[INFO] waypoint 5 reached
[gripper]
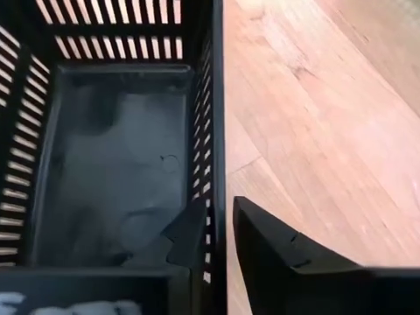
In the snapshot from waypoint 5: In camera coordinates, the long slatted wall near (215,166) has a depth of 10.2 cm.
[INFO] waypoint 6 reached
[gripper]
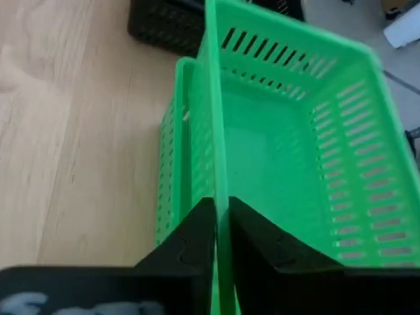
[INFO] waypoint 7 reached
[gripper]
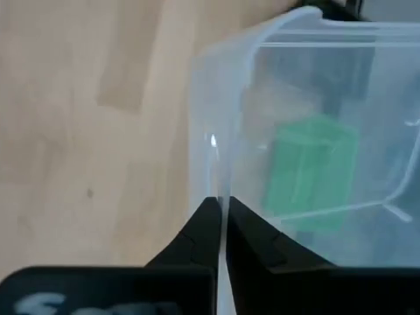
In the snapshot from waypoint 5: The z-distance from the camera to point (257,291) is 8.0 cm.
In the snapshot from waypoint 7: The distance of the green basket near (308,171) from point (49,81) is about 25.8 cm.
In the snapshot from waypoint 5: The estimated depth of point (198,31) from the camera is 14.8 cm.
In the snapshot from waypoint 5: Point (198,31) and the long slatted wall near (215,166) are 8.3 cm apart.
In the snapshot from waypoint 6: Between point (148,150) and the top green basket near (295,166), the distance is 10.1 cm.
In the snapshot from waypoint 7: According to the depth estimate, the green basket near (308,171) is 27.5 cm from the camera.
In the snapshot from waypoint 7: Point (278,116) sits 24.3 cm from the camera.
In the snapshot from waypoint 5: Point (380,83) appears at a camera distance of 18.1 cm.
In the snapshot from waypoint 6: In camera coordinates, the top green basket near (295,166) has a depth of 19.7 cm.
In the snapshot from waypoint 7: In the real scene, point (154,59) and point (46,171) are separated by 16.3 cm, point to point.
